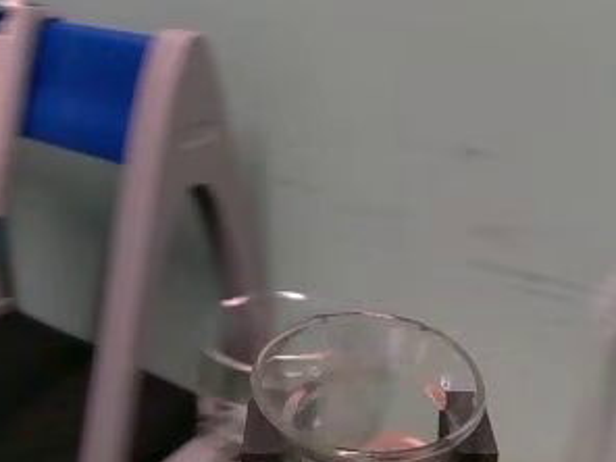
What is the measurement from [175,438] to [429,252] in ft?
0.721

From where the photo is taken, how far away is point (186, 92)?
41.2cm

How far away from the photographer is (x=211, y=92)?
42.7 centimetres

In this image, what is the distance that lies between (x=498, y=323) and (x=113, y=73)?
248 millimetres

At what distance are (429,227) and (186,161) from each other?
139 mm

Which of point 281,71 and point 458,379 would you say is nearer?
point 458,379

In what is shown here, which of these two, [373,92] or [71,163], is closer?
[373,92]

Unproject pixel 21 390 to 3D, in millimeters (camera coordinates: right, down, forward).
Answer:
(-205, 113, 602)

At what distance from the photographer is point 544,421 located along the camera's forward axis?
1.476ft

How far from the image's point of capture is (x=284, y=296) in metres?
0.500

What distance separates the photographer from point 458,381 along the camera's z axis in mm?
159

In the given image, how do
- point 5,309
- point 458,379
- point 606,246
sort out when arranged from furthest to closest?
point 5,309
point 606,246
point 458,379

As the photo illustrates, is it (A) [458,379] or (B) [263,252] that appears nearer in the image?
(A) [458,379]

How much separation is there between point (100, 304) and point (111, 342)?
231mm

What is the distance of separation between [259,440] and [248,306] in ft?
1.138

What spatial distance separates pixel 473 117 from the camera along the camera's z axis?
424 mm

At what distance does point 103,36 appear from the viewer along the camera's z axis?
17.33 inches

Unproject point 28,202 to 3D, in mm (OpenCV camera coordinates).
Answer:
(-228, -24, 673)

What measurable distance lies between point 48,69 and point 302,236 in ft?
0.590

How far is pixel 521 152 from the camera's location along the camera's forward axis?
414 mm

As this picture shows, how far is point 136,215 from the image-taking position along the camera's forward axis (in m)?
0.417

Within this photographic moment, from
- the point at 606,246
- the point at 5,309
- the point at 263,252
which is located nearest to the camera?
the point at 606,246

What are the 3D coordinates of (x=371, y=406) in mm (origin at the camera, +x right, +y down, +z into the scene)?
(13, 35, 169)
